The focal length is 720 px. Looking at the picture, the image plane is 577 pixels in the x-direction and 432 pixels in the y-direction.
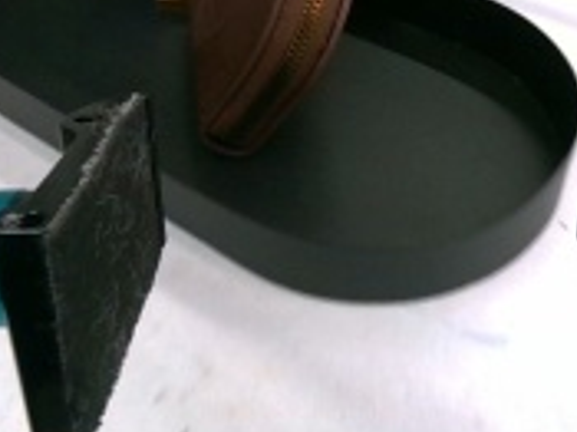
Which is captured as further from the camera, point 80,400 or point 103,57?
point 103,57

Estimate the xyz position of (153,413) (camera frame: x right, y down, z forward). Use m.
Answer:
(-0.040, 0.058, 0.216)

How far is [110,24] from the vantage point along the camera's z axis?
1.151ft

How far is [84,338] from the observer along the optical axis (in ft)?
0.27

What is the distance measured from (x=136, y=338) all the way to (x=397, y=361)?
8.3 centimetres

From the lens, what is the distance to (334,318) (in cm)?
23.4

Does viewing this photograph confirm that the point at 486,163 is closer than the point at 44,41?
Yes

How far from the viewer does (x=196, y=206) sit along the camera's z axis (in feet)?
0.79

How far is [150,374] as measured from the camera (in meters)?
0.23

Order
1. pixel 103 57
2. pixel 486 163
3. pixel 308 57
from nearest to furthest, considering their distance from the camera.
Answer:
1. pixel 308 57
2. pixel 486 163
3. pixel 103 57

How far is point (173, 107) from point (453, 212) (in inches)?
5.05

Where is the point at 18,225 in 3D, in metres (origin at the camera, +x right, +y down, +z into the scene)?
(-0.027, 0.001, 0.074)

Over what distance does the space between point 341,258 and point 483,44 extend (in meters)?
0.14

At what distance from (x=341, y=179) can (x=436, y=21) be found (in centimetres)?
9.7

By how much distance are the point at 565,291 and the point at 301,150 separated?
0.11 metres

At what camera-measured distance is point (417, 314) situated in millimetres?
233

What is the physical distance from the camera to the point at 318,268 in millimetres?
227

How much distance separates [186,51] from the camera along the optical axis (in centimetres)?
33.3

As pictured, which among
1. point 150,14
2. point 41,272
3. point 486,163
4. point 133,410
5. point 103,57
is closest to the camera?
point 41,272

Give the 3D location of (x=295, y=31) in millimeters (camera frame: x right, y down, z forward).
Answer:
(2, -62, 238)

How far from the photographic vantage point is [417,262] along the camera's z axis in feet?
0.72

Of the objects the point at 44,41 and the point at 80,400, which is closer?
the point at 80,400

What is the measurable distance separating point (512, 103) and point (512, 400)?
132mm
